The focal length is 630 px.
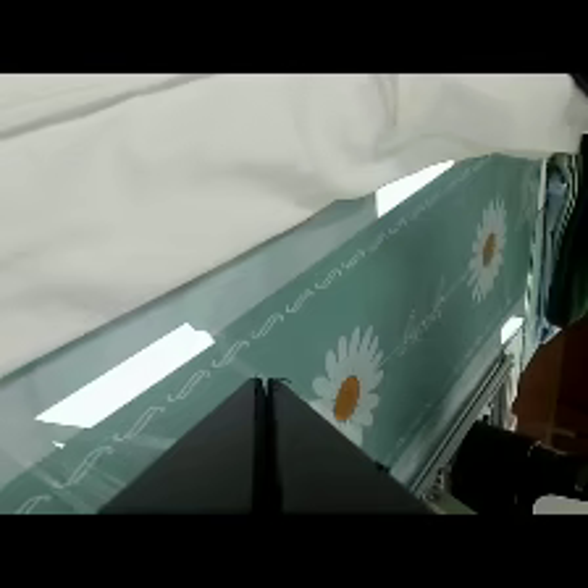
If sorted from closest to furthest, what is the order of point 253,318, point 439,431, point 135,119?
point 135,119, point 253,318, point 439,431

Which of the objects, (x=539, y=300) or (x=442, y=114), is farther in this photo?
(x=539, y=300)

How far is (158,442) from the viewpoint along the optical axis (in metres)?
0.329

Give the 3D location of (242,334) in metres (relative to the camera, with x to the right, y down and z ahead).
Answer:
(-0.018, 0.018, 0.368)

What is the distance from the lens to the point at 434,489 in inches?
28.18

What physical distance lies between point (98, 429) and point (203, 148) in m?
0.144

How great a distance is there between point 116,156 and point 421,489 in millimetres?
534

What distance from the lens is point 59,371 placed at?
269 millimetres

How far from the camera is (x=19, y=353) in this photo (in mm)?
252

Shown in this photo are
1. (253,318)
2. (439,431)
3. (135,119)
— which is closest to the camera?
(135,119)

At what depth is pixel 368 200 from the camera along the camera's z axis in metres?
0.457

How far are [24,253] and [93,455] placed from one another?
105mm

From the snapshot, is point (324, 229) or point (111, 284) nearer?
point (111, 284)

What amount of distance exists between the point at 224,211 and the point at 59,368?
0.119m

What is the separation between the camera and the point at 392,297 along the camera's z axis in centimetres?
52.2

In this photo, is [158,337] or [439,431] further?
[439,431]

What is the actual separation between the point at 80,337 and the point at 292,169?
0.543ft

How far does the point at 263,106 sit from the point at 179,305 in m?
0.116

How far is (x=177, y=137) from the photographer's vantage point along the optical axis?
29.4 cm

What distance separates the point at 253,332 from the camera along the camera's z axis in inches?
14.80

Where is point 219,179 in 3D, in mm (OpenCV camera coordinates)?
(-28, -64, 324)

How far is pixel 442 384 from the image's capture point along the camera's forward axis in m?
0.662

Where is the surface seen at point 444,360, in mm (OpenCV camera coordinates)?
(178, 59, 656)
